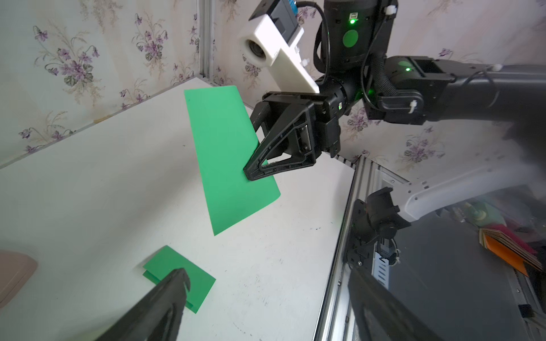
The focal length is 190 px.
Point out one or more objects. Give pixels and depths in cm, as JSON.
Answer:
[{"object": "paper", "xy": [225, 141], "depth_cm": 16.9}, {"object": "folded strip", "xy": [200, 283], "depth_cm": 36.3}]

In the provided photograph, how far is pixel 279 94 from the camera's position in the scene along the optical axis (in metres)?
0.23

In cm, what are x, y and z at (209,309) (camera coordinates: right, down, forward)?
(-10.9, 24.0, 34.7)

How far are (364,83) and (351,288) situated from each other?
0.744ft

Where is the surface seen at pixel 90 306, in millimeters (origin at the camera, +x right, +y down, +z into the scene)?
(-291, 209, 308)

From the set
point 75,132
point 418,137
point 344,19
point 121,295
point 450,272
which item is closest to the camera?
point 344,19

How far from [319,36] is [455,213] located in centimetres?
78.6

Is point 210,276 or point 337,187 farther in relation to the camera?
point 337,187

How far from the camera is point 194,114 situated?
16.0cm

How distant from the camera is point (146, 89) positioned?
64.5cm

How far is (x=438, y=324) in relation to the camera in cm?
43.7

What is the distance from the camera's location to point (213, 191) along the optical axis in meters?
0.16

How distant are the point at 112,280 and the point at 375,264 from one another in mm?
560

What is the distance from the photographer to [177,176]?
0.49m

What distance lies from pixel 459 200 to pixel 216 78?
2.948ft

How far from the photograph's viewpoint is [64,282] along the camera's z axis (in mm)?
316

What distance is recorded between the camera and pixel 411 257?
52.4 centimetres
